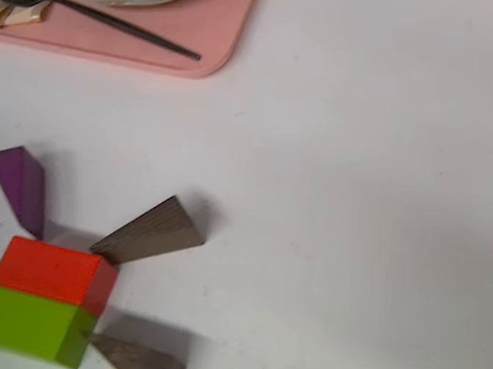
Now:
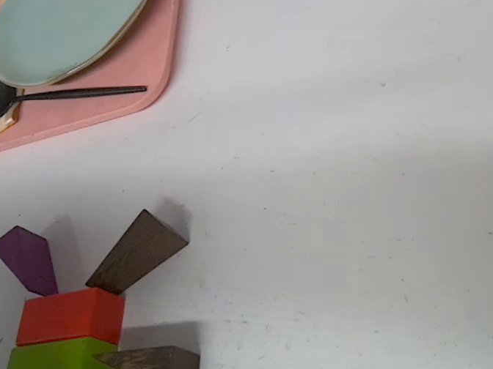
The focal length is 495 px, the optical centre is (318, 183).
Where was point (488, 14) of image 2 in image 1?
out of view
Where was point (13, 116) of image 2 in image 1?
[40, 14]
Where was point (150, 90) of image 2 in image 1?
[203, 61]
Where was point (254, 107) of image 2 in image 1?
[307, 133]
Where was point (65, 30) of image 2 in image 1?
out of view
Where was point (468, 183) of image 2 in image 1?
out of view
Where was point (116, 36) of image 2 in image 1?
out of view
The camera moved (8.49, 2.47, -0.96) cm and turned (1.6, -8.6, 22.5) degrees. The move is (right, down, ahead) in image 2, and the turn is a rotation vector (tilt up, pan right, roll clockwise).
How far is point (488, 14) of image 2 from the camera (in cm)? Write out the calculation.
In image 1: out of view, so can't triangulate
Depth by eye ≈ 34.5 cm
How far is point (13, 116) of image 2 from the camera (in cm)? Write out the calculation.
In image 1: (40, 14)
Lens distortion: small, but non-square pixels can throw off triangulation
Depth by eye ≈ 46.8 cm
